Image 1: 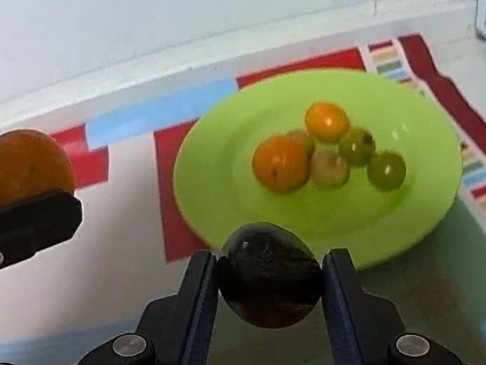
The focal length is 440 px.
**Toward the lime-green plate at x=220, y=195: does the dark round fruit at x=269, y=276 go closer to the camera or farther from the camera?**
farther

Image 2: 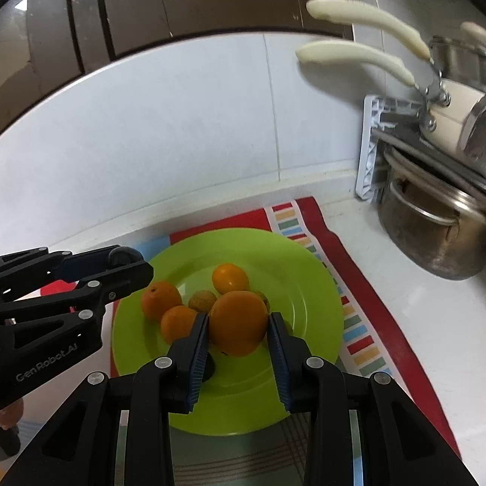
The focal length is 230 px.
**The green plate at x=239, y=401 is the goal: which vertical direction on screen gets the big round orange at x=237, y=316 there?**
down

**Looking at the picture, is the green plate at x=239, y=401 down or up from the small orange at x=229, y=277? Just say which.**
down

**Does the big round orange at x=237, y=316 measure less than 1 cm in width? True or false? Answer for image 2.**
false

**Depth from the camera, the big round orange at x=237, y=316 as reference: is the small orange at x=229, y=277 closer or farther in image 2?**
farther

